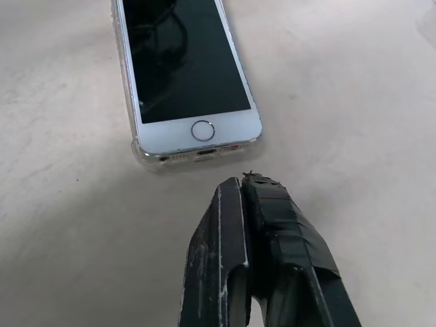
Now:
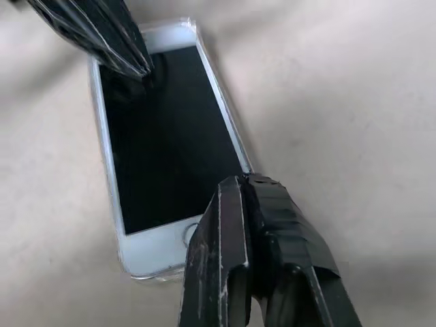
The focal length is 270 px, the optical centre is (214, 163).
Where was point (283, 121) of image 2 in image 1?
[281, 78]
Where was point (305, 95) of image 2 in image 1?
[297, 60]
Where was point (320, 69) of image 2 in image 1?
[308, 43]
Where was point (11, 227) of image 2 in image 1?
[28, 141]
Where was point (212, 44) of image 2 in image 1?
[223, 4]
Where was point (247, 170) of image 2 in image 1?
[255, 111]
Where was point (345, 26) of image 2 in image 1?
[326, 13]
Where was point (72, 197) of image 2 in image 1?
[94, 118]
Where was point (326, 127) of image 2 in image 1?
[312, 87]
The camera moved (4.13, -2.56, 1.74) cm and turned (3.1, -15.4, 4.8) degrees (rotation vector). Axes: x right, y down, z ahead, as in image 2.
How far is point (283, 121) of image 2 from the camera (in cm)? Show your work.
Same point in image 1: (281, 78)
Lens distortion: small
With the camera's turn undone = (281, 78) rotated by (-3.1, 15.4, -4.8) degrees = (356, 77)
Parallax in x = 356 - 283 = 73 px
Pixels from centre = 356 - 214 = 142 px
Depth = (focal length * move right - pixels from centre * move ahead) / parallax = (270 * 4.13 - 142 * 1.74) / 73 = (1115.1 - 247.08) / 73 = 868.02 / 73 = 11.9 cm
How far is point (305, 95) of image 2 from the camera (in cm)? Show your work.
Same point in image 1: (297, 60)
Lens distortion: small
With the camera's turn undone = (297, 60) rotated by (-3.1, 15.4, -4.8) degrees = (373, 54)
Parallax in x = 373 - 305 = 68 px
Pixels from centre = 373 - 214 = 159 px
Depth = (focal length * move right - pixels from centre * move ahead) / parallax = (270 * 4.13 - 159 * 1.74) / 68 = (1115.1 - 276.66) / 68 = 838.44 / 68 = 12.3 cm
